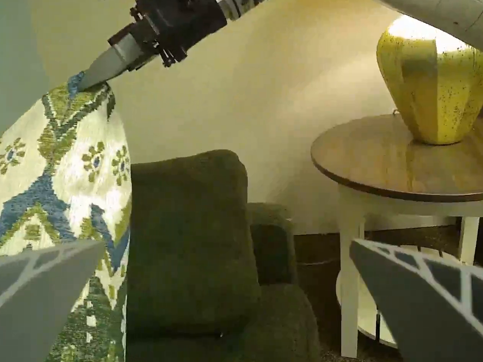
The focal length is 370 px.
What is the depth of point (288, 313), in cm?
60.2
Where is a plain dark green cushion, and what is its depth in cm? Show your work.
Location: (190, 260)
Edges: (182, 158), (195, 334)
Size in pixels = sqrt((195 - 182)^2 + (334 - 158)^2) = 176 px
Actual size: about 27.3 cm
Distance from the camera = focal length * actual size / size in pixels = 370 * 27.3 / 176 = 57.4 cm
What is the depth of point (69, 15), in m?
1.511
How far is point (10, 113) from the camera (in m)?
1.378
